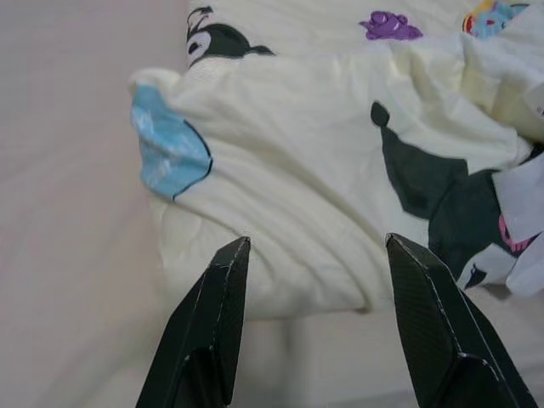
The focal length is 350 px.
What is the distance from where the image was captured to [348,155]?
9.36 inches

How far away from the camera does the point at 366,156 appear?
243 mm

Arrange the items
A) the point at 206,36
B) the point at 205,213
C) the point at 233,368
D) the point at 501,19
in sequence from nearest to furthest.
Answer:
the point at 233,368, the point at 205,213, the point at 206,36, the point at 501,19

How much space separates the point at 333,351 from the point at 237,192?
139 mm

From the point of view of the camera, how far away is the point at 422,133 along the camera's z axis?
265 mm

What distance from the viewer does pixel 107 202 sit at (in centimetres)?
31.3

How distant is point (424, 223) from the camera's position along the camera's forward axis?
237mm

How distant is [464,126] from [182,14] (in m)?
0.431

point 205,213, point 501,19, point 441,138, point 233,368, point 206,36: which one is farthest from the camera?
point 501,19

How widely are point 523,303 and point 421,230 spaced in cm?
14.5

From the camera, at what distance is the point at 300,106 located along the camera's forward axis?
23.5 centimetres

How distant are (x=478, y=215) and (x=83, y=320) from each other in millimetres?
294

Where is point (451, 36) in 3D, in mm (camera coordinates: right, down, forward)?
(146, -138, 282)

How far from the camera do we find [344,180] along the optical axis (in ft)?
0.764

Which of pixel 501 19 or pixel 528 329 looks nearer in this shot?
pixel 528 329

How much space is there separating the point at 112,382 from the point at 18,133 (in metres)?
0.268

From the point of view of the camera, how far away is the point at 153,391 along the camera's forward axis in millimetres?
62

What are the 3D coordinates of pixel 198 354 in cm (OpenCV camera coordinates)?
(-1.5, 3.0, 6.9)

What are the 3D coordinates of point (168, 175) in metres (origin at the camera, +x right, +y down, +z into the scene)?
(-0.070, -0.019, 0.232)

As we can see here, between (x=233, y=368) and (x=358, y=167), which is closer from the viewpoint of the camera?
(x=233, y=368)

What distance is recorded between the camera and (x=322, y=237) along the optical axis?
0.226m

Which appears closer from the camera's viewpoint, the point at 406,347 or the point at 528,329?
the point at 406,347

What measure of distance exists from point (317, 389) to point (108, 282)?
0.177 metres
